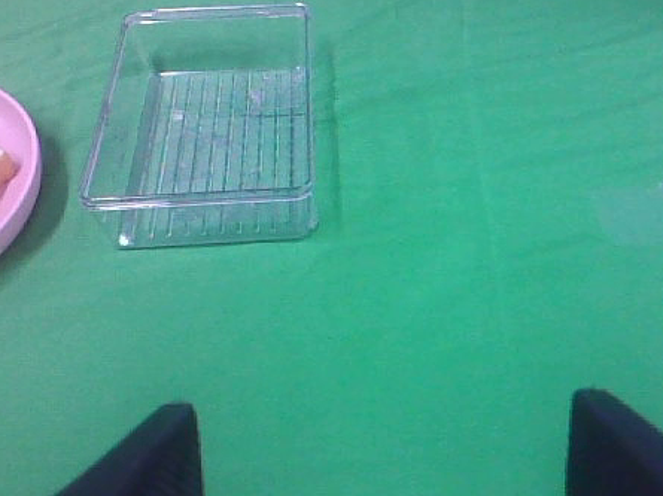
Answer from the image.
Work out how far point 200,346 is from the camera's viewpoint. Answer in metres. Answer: 0.416 m
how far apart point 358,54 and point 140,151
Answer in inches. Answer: 7.1 in
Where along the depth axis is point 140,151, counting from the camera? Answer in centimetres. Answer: 51.6 cm
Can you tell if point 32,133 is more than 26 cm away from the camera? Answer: yep
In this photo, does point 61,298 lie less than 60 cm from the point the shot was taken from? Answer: yep
